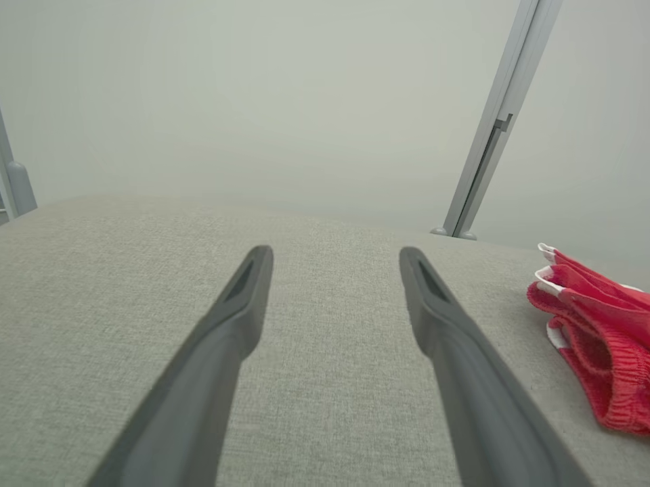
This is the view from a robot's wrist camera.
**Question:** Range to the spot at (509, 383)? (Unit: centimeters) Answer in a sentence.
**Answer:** The spot at (509, 383) appears at a camera distance of 6.1 cm.

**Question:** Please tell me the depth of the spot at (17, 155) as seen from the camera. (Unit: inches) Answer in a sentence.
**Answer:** The depth of the spot at (17, 155) is 29.9 in.

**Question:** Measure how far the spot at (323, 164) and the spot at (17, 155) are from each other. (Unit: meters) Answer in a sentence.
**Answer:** The spot at (323, 164) and the spot at (17, 155) are 0.694 m apart.

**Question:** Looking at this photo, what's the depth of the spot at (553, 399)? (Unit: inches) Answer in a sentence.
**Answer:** The z-distance from the camera to the spot at (553, 399) is 8.8 in.

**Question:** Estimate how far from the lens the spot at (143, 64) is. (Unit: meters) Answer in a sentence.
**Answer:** From the viewpoint of this photo, the spot at (143, 64) is 0.629 m away.

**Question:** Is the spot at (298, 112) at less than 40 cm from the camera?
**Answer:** No

